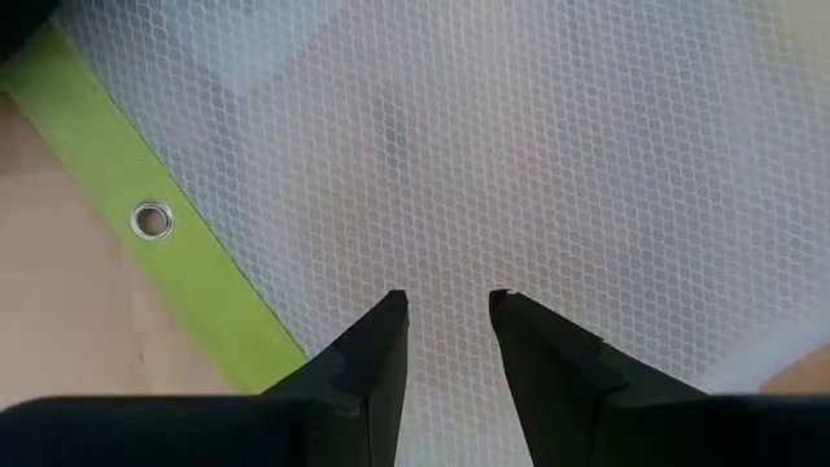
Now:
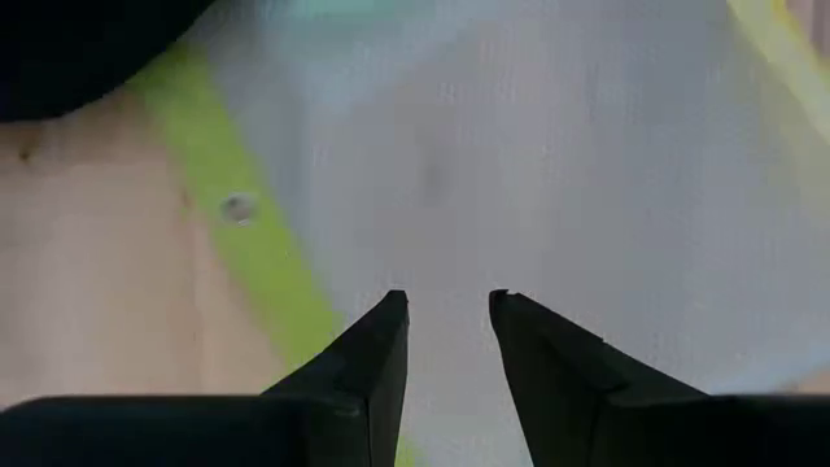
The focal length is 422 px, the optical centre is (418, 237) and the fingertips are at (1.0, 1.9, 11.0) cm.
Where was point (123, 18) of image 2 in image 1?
out of view
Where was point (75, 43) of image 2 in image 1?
out of view
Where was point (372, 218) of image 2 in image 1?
[319, 214]
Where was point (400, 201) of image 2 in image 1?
[351, 191]
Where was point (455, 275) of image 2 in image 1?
[434, 274]
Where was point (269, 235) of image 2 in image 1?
[195, 246]
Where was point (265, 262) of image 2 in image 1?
[194, 278]
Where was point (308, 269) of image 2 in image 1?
[247, 280]
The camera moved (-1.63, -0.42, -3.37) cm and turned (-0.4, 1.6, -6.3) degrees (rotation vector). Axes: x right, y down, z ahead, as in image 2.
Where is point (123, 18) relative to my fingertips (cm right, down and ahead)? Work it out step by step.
In image 1: out of view, so can't triangulate
Depth by eye ≈ 14.9 cm
Right of the camera ≈ -10.6 cm
Down from the camera ≈ -7.9 cm
Offset = (right, down, depth) - fingertips = (-10.6, -7.9, 14.9) - (1.0, 1.9, 11.0) = (-11.6, -9.8, 3.9) cm
Would closing now pinch that exact spot? no
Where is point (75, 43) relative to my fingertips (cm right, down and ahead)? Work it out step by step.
In image 1: out of view, so can't triangulate
Depth by eye ≈ 14.6 cm
Right of the camera ≈ -12.0 cm
Down from the camera ≈ -6.8 cm
Offset = (right, down, depth) - fingertips = (-12.0, -6.8, 14.6) - (1.0, 1.9, 11.0) = (-13.0, -8.7, 3.6) cm
Would closing now pinch that exact spot? no
